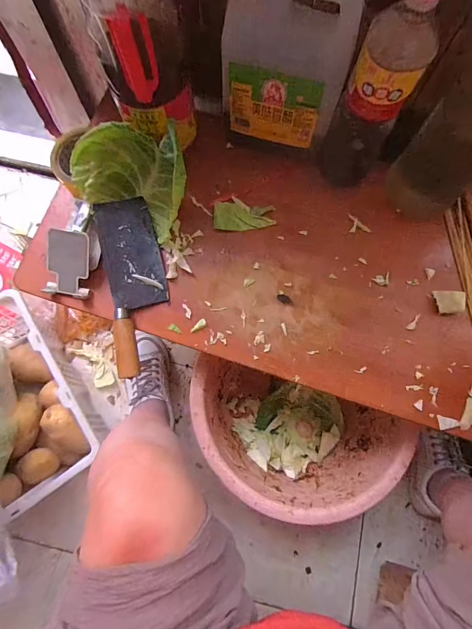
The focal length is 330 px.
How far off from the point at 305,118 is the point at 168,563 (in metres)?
0.533

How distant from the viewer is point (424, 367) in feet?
1.570

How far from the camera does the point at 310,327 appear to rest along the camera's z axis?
0.493 metres

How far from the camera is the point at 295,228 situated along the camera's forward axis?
0.523 meters

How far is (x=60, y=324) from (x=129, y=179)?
38.9cm

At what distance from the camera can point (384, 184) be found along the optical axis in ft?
1.685

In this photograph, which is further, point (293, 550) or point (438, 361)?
point (293, 550)

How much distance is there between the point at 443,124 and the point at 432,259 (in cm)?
18.9

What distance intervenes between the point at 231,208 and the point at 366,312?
26.0 centimetres

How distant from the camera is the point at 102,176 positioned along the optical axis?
49.1 centimetres

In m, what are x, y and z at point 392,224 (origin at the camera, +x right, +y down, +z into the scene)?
(0.243, -0.140, 0.516)

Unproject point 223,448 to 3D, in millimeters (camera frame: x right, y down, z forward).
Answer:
(-22, 234, 581)

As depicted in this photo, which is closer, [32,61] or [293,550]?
[32,61]

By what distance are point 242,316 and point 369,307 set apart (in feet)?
0.624

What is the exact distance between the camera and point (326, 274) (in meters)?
0.510

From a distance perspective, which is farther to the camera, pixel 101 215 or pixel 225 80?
pixel 101 215

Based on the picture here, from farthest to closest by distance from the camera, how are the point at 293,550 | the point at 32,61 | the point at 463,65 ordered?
the point at 293,550, the point at 32,61, the point at 463,65

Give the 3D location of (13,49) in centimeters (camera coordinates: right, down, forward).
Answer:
(-36.8, -43.9, 55.1)

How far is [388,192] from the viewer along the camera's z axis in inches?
20.31

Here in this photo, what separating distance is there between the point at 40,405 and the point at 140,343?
8.63 inches

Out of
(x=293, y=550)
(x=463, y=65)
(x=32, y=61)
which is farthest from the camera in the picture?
(x=293, y=550)

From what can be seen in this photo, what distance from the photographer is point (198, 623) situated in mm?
270

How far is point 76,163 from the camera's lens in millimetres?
470
